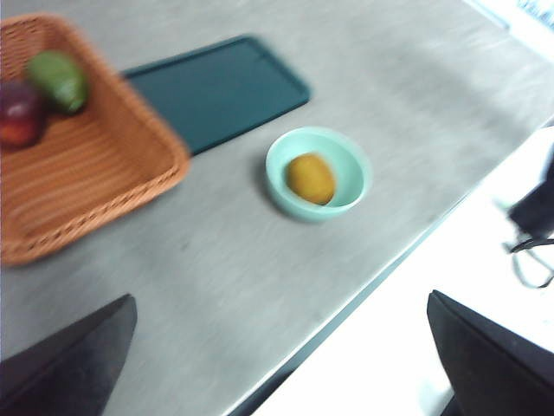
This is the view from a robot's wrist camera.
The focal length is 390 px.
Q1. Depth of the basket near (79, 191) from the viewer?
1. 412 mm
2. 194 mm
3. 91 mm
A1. 1. 412 mm

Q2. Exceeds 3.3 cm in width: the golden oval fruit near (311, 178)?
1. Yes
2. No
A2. 1. Yes

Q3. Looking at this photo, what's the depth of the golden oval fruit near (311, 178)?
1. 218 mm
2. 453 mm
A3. 2. 453 mm

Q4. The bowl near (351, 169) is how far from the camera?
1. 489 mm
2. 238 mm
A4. 1. 489 mm

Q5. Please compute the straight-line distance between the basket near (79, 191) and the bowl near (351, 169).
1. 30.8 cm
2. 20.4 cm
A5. 1. 30.8 cm

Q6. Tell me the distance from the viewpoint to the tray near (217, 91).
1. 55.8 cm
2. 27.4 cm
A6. 1. 55.8 cm

